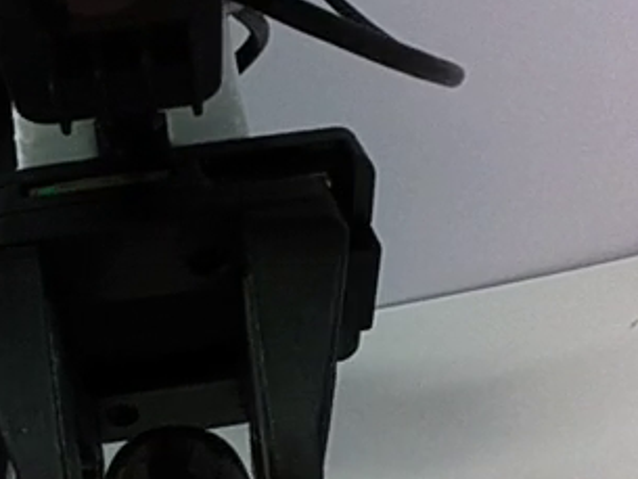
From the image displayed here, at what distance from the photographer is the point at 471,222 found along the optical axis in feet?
2.122

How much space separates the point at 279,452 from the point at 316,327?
0.025 m

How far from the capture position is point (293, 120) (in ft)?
1.839

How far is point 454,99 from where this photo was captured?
57.8 centimetres

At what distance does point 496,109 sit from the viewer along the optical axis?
1.937 ft

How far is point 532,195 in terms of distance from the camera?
0.645 m

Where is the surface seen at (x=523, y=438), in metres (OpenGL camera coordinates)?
(0.164, -0.153, -0.537)

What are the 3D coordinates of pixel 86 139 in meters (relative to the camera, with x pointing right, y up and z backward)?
(-0.062, 0.027, -0.186)

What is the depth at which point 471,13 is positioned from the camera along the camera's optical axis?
540 mm

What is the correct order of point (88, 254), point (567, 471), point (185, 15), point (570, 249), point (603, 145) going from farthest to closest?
point (570, 249) → point (603, 145) → point (567, 471) → point (88, 254) → point (185, 15)

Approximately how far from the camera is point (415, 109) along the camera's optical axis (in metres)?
0.576

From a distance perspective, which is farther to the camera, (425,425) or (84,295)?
(425,425)

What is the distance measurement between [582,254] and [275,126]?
1.137 feet

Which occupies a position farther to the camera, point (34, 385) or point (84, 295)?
point (84, 295)

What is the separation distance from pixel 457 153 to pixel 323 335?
0.500m

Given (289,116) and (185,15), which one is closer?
(185,15)

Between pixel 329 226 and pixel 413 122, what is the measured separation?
1.490ft

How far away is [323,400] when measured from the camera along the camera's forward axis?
0.122 meters

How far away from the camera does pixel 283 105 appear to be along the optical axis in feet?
1.810

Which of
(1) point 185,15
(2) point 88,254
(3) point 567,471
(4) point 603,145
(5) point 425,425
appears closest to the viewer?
(1) point 185,15

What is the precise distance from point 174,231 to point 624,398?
521mm

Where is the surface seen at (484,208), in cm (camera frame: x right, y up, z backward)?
(15.0, 2.8, -64.1)

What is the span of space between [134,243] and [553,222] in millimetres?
588
